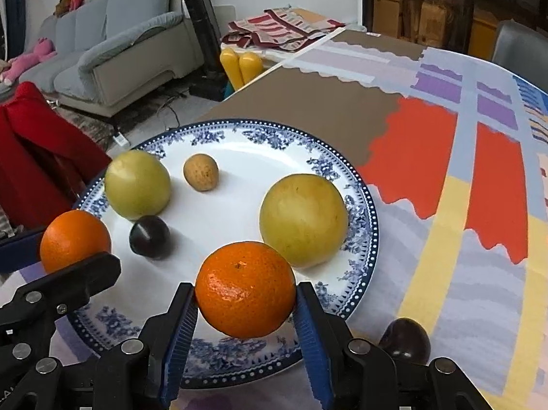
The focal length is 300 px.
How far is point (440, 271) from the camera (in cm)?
15.5
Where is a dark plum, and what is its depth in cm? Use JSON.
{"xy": [149, 236], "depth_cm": 17.3}
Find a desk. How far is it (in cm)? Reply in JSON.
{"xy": [483, 293], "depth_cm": 13.7}
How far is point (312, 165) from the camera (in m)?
0.216
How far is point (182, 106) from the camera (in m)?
1.842
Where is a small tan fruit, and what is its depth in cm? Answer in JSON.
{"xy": [200, 172], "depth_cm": 20.8}
